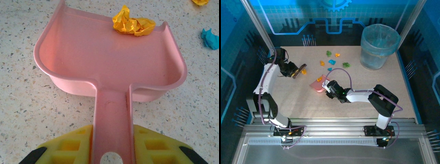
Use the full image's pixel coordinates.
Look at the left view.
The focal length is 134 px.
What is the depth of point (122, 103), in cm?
9.3
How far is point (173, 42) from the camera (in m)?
0.151
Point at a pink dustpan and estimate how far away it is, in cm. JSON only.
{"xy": [102, 58], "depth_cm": 15.5}
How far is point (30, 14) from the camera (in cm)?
16.2
